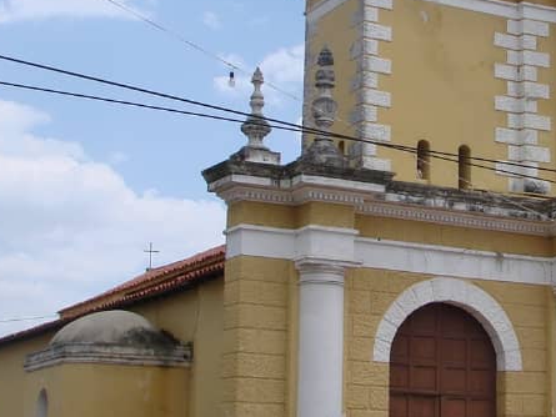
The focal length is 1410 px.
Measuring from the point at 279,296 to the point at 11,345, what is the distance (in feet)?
41.5

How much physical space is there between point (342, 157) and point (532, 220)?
3294mm

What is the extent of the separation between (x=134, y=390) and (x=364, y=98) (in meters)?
5.96

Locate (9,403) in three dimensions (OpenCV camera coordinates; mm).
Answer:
(-5423, 3950, 29411)

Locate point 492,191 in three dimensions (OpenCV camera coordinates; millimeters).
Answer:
(3163, -244, 20559)

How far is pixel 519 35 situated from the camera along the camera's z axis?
21.3 m

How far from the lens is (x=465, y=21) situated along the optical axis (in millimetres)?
21020

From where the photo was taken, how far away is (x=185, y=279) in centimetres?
2286

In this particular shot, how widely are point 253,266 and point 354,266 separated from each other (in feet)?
4.55

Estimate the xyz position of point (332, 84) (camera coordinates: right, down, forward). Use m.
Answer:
(0.76, -1.72, 19.38)

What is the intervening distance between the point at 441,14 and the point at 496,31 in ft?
3.32

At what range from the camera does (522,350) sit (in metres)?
20.3

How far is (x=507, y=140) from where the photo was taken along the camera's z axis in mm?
21007

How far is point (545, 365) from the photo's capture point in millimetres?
20376

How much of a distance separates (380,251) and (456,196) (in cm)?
137

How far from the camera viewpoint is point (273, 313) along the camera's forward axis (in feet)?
61.3

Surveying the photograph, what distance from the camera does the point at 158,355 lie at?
880 inches

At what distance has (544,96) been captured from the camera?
21.2 metres
